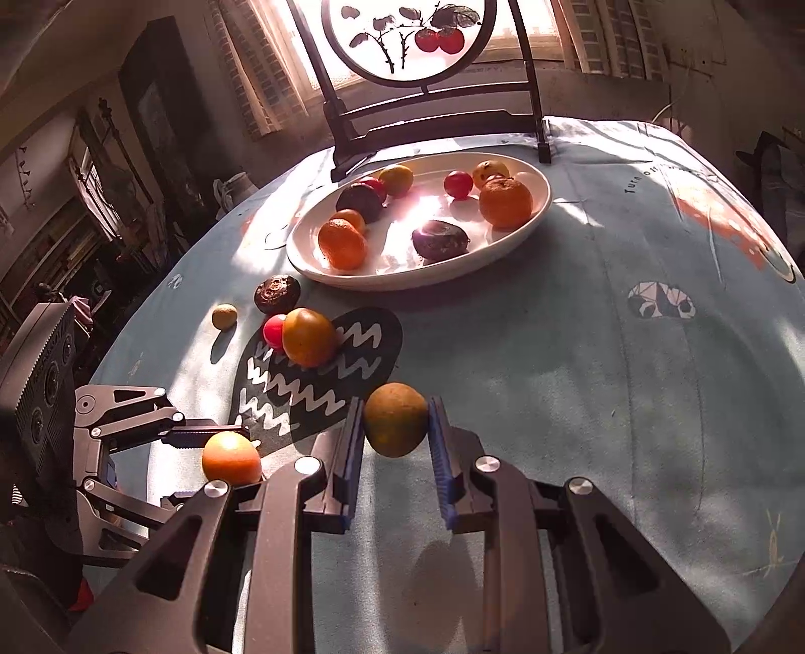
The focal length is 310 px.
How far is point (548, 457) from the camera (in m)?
0.12
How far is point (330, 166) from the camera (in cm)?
57.5
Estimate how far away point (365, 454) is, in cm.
15.7
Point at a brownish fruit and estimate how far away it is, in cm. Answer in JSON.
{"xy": [396, 418], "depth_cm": 10.7}
